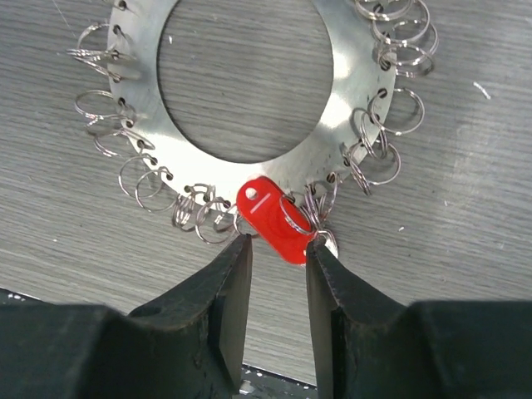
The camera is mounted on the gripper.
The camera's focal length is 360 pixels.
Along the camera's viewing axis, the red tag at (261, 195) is 171mm out.
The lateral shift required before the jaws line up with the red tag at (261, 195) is 8mm to the left.
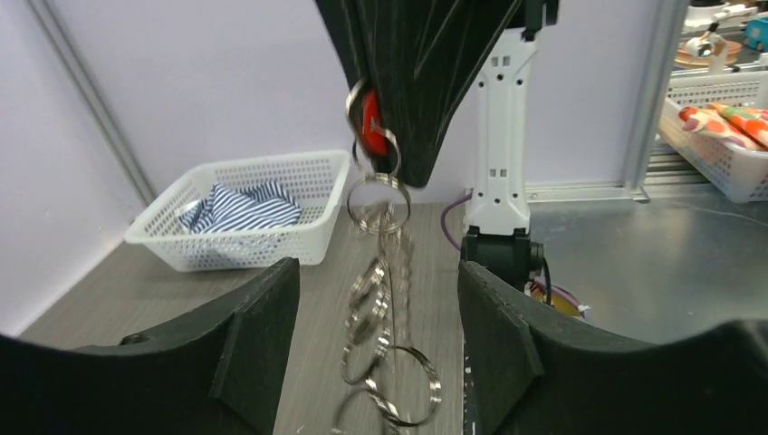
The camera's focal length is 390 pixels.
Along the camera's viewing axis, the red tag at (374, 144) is 124mm out.
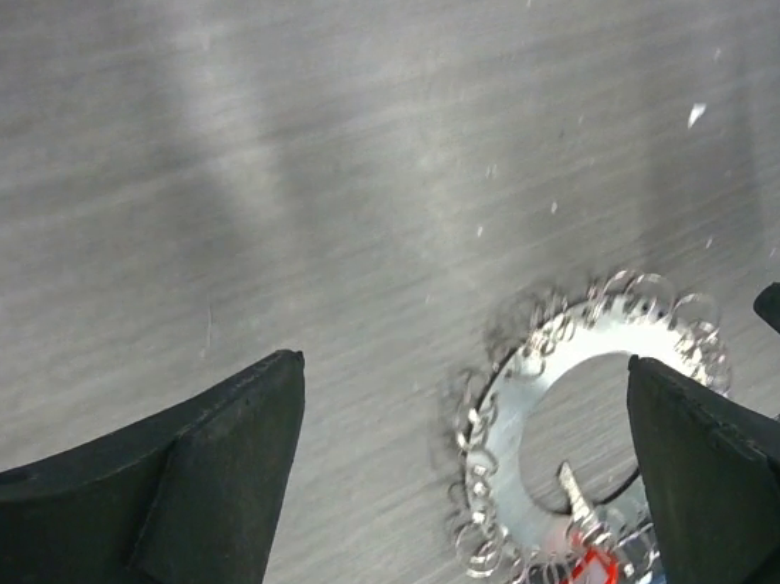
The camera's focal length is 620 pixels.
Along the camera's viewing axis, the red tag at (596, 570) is 315mm out.
